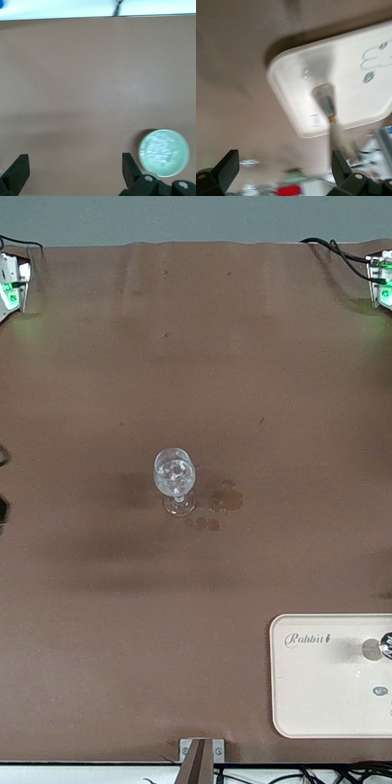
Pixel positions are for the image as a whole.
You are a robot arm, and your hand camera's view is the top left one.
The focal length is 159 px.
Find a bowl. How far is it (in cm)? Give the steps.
Location: (164, 152)
Endpoints: (164, 129), (164, 176)
Size in the image = 176 - 129 = 47 px
Physical size ≈ 13.5 cm
Depth = focal length × physical size / size in the image = 159 × 13.5 / 47 = 45.7 cm
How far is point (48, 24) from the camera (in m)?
0.509
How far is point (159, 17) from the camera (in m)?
0.506
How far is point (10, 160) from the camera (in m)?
0.502
